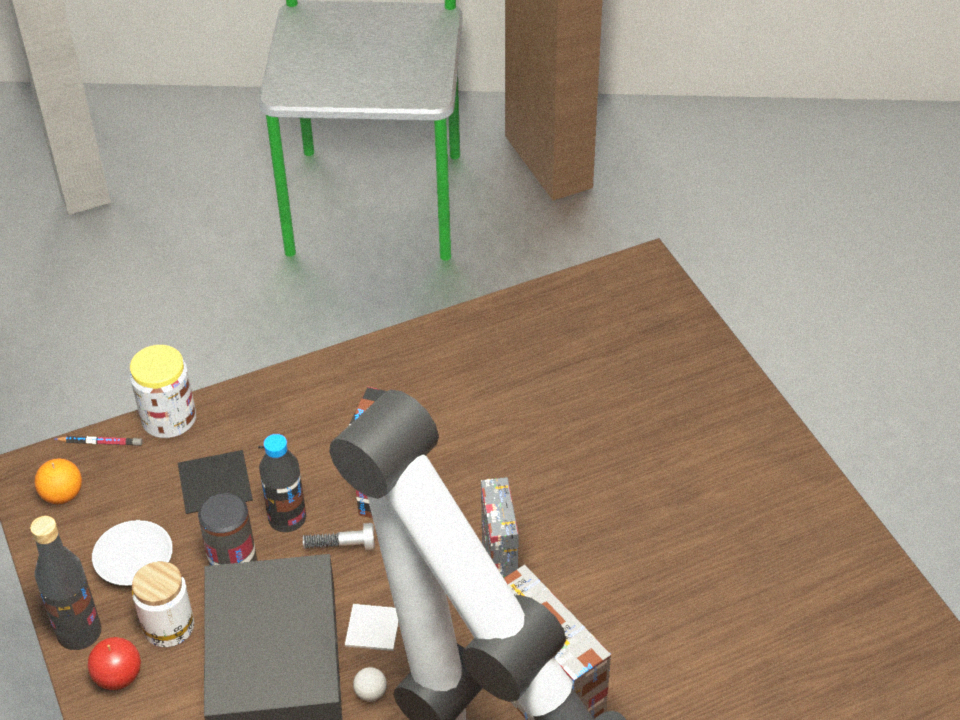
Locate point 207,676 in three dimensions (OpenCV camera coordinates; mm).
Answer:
(-342, 398, 2053)

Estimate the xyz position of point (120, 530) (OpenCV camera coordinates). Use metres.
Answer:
(-0.500, 0.237, 2.273)

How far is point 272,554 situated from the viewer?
226.5cm

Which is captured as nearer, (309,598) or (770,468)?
(309,598)

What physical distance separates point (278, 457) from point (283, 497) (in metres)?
0.070

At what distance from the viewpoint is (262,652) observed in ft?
6.812

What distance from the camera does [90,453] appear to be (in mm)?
2394

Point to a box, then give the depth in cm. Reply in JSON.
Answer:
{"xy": [271, 641], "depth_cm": 208.7}

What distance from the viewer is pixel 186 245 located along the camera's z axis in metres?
4.014

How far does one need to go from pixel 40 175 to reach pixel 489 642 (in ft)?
9.444

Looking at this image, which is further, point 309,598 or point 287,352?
point 287,352

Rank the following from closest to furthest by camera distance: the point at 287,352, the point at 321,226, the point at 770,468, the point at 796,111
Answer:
the point at 770,468
the point at 287,352
the point at 321,226
the point at 796,111

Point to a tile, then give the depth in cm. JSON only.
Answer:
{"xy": [372, 627], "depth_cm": 217.5}

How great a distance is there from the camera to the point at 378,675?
208.5cm

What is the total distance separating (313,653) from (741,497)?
658mm

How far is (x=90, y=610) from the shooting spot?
2.131m

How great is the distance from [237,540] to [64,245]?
2048mm

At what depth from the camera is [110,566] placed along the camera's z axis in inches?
88.50

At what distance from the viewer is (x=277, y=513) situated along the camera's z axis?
2.261 m
